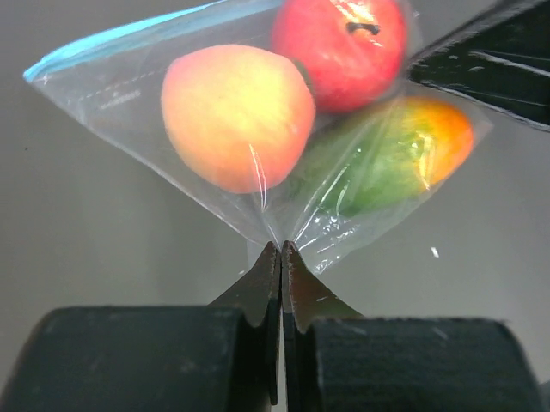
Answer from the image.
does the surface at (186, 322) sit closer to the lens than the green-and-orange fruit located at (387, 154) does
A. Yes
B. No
A
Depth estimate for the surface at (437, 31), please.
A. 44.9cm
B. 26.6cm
B
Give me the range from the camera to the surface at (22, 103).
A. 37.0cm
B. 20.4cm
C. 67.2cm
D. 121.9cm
B
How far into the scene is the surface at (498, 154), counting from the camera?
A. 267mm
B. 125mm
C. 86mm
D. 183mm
A
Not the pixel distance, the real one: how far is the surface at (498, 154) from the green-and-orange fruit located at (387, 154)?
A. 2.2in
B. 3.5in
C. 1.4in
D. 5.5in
D
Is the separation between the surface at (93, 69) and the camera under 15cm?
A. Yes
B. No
B
